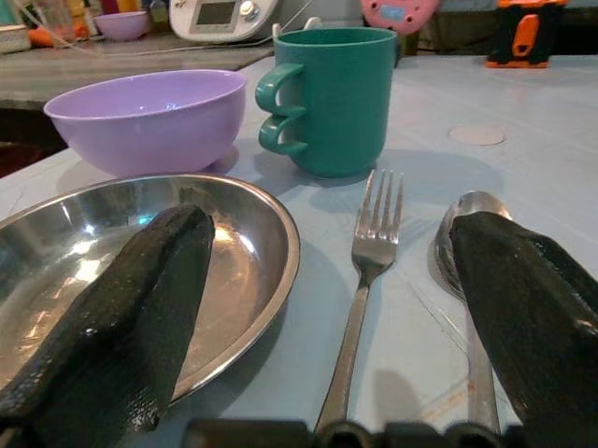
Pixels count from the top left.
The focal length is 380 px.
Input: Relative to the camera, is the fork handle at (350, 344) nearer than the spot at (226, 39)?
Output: yes
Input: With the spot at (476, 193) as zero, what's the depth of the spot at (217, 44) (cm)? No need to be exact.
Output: Just about 62 cm.
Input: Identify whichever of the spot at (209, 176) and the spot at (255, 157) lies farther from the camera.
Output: It would be the spot at (255, 157).
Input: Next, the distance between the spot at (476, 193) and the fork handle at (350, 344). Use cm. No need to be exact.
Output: Just about 11 cm.
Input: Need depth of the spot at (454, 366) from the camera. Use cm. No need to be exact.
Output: It's roughly 14 cm from the lens.
